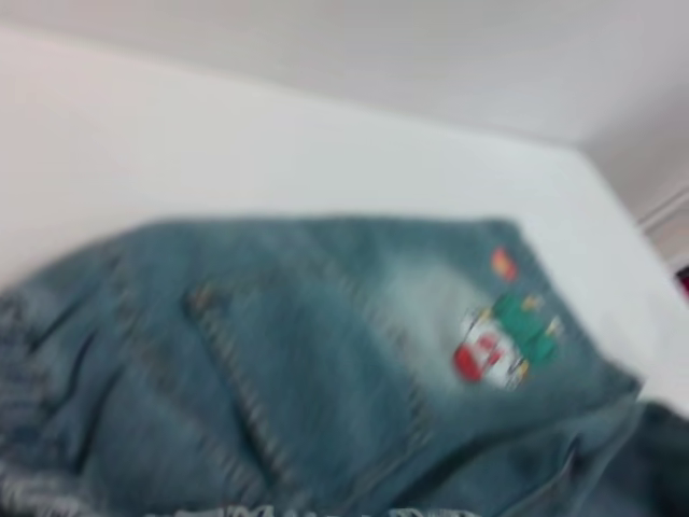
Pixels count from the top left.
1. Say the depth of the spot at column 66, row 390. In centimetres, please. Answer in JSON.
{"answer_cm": 24.0}
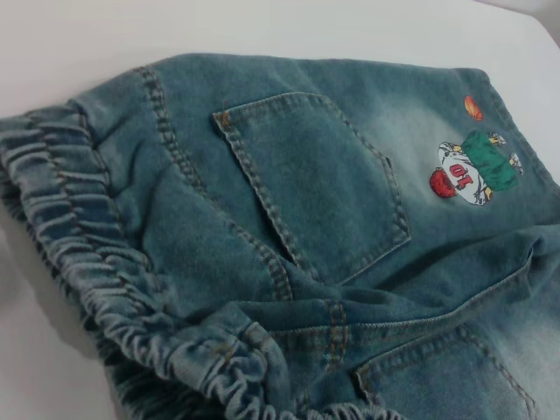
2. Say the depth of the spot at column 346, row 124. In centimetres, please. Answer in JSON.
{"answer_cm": 36.5}
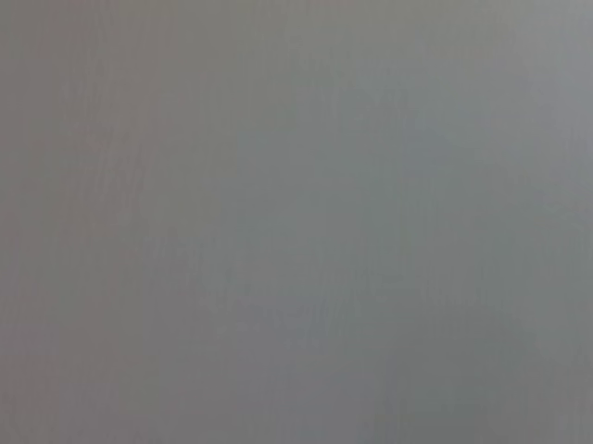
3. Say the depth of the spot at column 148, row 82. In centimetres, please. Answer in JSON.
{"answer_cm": 32.3}
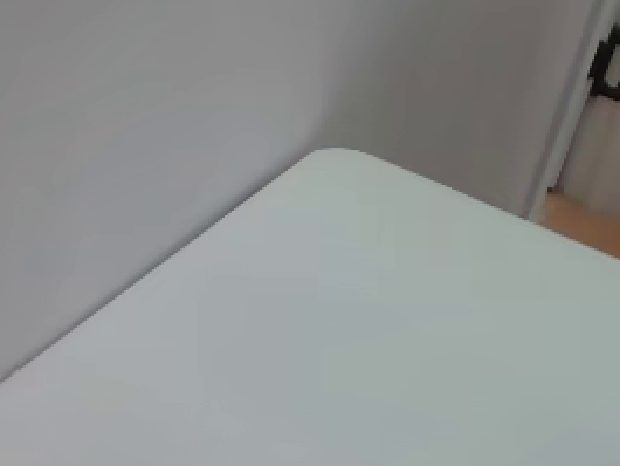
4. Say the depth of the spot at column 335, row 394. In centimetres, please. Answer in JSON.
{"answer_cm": 61.7}
